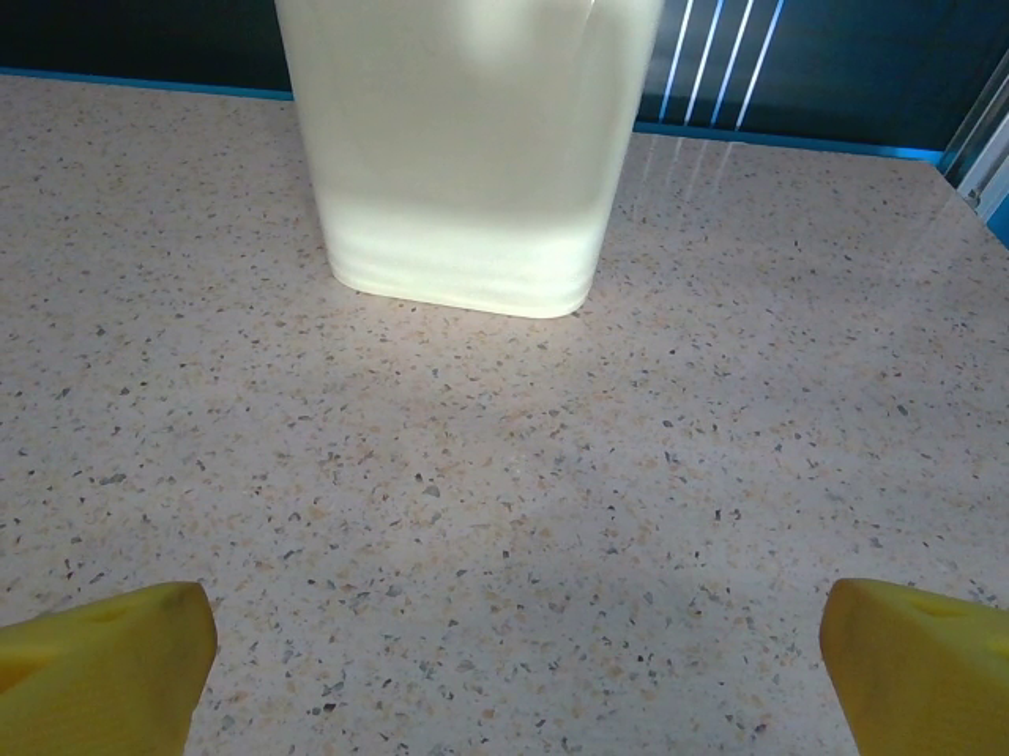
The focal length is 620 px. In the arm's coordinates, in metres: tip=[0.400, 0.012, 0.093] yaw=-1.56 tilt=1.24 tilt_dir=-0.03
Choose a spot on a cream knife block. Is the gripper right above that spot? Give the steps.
Cream knife block: at (465, 142)
Where the gripper would land: below the picture
Error right in the picture ≈ -0.014 m
Error up in the picture ≈ 0.164 m
Picture right, in the arm's axes = (cos(yaw), sin(yaw)) = (cos(-1.56), sin(-1.56)) = (0.011, -1.000)
Picture up, in the arm's axes = (-sin(yaw), cos(yaw)) = (1.000, 0.011)
Move = error right × picture right + error up × picture up = -0.014 × (0.011, -1.000) + 0.164 × (1.000, 0.011) = (0.164, 0.016) m
Target = tip + move = (0.400, 0.012) + (0.164, 0.016) = (0.564, 0.028) m
Distance to move = √(0.164² + 0.016²) = 0.165 m
Lined up (within 0.02 m)? 0.165 ≥ 0.02, so no
